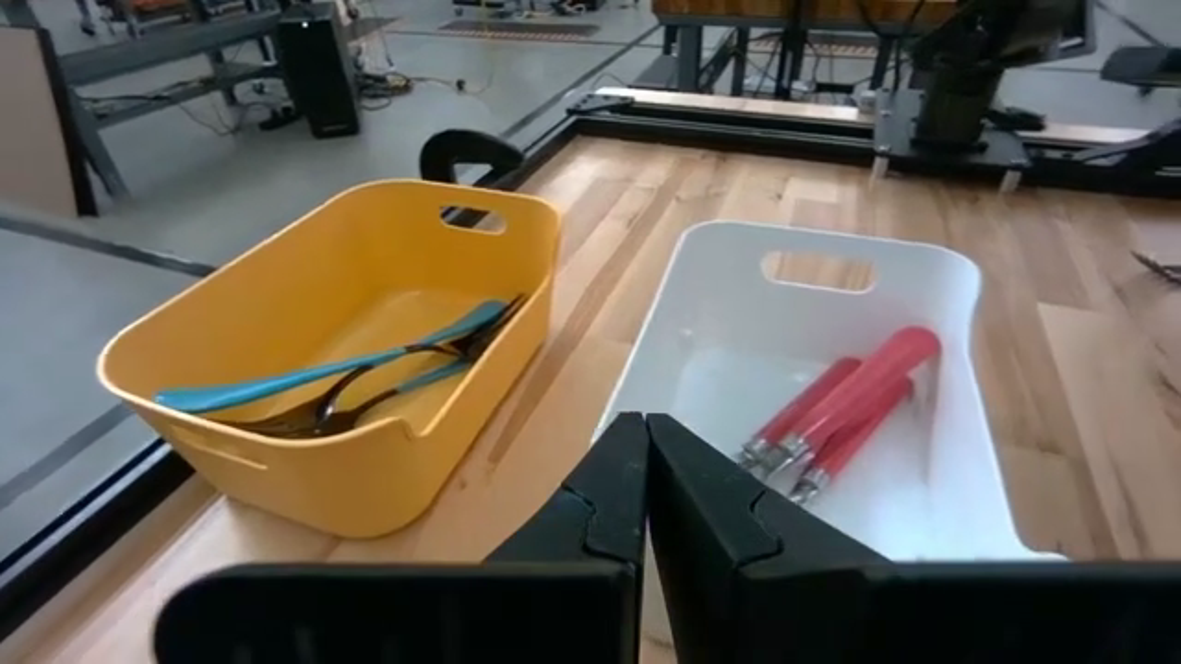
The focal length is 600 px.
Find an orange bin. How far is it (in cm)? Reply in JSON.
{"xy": [366, 275], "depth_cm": 38.1}
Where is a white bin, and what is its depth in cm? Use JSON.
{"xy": [744, 332], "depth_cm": 33.9}
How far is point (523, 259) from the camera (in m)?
0.365
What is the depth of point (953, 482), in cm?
24.5
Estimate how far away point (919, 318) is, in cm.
30.2
